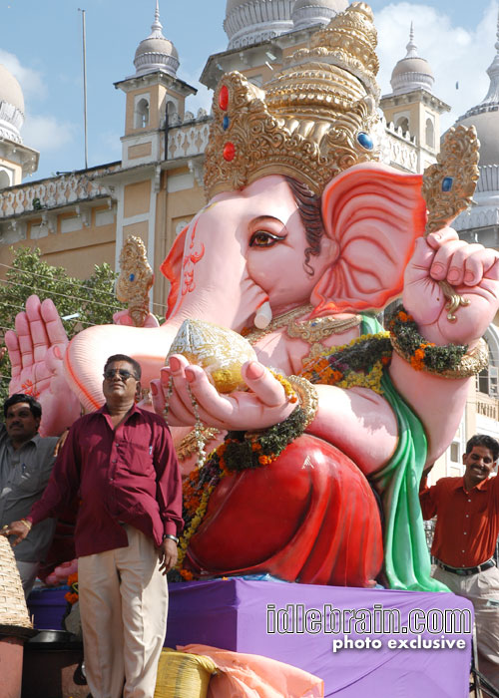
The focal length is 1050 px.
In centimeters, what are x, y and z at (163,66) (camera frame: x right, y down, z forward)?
(-185, -607, 2264)

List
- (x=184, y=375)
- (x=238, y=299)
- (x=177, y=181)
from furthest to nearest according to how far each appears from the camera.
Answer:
(x=177, y=181) → (x=238, y=299) → (x=184, y=375)

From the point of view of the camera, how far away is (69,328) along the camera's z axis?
15.2 meters

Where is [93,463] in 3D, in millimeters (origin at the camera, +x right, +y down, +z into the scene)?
(-597, 437, 4031)

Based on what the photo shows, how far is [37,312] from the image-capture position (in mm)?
6105

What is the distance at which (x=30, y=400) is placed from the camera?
4930 mm

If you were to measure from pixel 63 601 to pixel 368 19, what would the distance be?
3.91m

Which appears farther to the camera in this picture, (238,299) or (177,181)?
(177,181)

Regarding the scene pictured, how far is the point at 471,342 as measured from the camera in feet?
15.9

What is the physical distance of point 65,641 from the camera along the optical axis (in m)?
4.30

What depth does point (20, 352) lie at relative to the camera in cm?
625

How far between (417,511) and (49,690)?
6.06 ft

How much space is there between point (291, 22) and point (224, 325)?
1855 cm

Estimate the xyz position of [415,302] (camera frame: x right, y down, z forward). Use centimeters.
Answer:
(77, -21, 488)

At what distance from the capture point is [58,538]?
5379 mm

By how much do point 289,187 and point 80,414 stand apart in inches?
67.4

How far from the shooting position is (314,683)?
423 cm

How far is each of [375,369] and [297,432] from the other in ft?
2.15

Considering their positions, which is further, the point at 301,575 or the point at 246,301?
the point at 246,301

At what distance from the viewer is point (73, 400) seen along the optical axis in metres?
5.84

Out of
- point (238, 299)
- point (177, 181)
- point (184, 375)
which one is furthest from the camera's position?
point (177, 181)

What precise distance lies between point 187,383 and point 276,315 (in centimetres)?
144

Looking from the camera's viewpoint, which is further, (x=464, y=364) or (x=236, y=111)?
(x=236, y=111)
